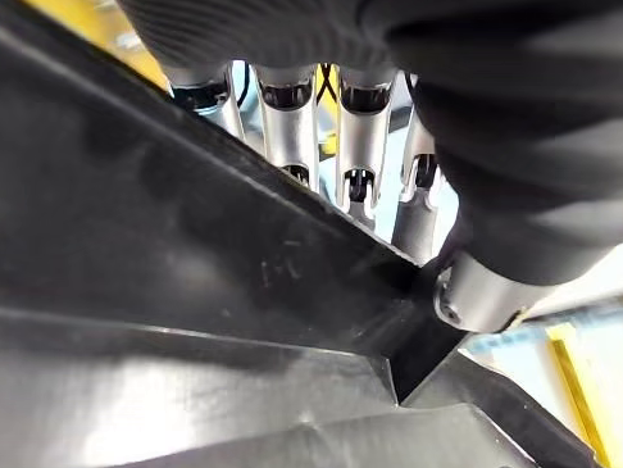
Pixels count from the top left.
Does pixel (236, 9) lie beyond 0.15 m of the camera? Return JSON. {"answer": false}
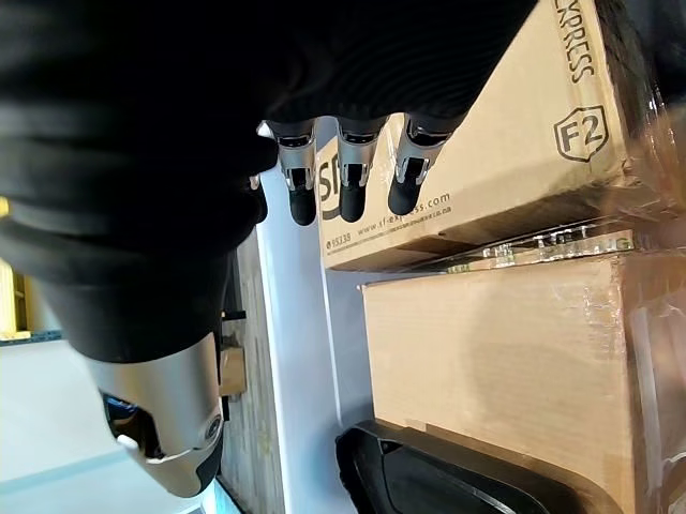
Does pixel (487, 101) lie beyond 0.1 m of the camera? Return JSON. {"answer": true}
